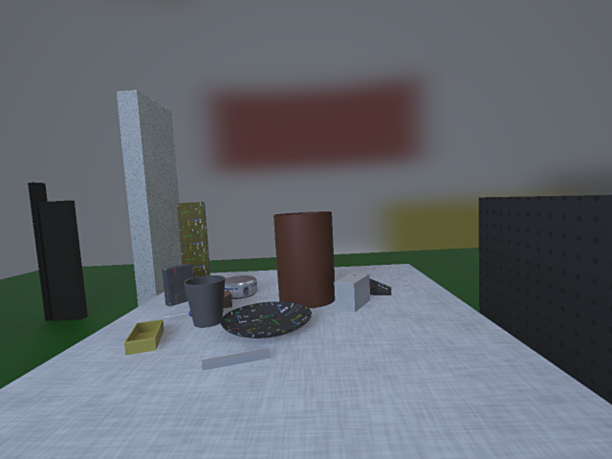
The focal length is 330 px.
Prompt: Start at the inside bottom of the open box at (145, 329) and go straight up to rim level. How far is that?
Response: 2 cm

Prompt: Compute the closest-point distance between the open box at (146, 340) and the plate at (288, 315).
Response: 9 cm

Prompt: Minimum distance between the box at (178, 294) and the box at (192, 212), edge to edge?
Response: 3 cm

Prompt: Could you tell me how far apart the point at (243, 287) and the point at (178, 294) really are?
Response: 14 cm

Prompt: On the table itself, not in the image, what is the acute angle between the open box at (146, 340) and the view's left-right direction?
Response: 74 deg

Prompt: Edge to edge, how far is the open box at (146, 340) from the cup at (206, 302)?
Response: 4 cm

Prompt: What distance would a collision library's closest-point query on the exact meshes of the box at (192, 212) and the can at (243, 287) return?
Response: 4 cm

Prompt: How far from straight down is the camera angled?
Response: 85 deg

